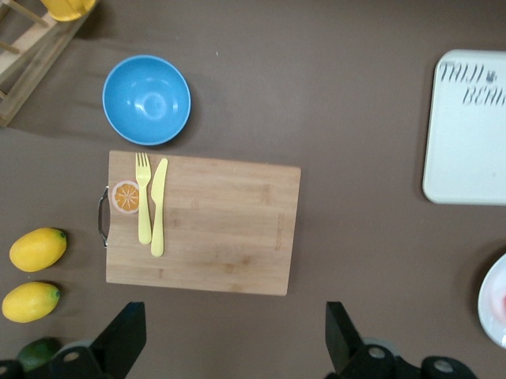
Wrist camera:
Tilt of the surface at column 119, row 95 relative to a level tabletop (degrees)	50 degrees
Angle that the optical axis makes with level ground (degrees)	83 degrees
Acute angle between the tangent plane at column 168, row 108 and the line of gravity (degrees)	79 degrees
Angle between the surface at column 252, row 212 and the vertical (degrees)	89 degrees
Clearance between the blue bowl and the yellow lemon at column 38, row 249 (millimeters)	197 millimeters
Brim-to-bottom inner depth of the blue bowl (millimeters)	40 millimeters
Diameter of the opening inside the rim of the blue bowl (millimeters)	125 millimeters
